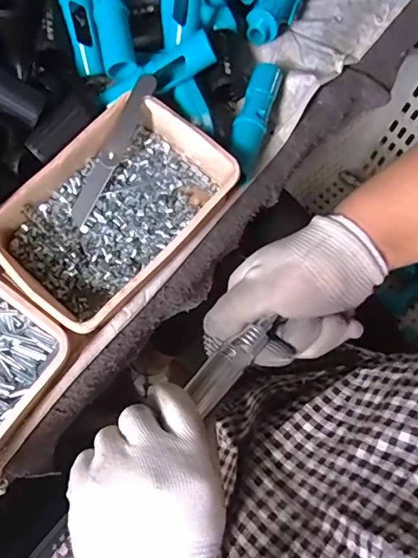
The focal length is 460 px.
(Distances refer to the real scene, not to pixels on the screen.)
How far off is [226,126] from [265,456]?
0.299 metres

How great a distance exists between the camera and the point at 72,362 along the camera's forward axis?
0.369 m

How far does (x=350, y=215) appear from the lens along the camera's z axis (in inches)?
11.82

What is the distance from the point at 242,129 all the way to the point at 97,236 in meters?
0.168

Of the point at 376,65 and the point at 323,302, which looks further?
the point at 376,65

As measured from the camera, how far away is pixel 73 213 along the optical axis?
1.376 feet

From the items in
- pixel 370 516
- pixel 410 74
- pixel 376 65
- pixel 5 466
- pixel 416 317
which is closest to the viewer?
pixel 370 516

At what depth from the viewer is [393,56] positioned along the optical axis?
20.63 inches

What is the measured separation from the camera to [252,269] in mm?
296

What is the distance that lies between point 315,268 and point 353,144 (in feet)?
2.780

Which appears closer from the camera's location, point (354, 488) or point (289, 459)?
point (354, 488)

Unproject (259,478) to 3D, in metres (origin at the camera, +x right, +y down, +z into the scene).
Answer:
(0.032, 0.127, 0.283)

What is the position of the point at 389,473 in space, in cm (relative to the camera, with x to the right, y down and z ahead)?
(9.3, 10.1, 23.6)

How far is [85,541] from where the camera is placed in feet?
0.759

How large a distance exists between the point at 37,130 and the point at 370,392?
1.139 feet

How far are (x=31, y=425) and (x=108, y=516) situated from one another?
158 mm

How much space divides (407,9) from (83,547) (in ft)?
1.912

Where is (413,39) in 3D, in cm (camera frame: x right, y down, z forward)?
(21.8, -25.5, 53.6)

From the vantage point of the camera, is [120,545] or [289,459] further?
[289,459]

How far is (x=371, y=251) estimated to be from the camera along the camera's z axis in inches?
11.72

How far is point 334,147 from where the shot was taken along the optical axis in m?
1.059

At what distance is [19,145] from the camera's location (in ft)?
1.313

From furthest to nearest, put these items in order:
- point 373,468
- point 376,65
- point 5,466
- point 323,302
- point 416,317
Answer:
point 416,317 → point 376,65 → point 5,466 → point 323,302 → point 373,468
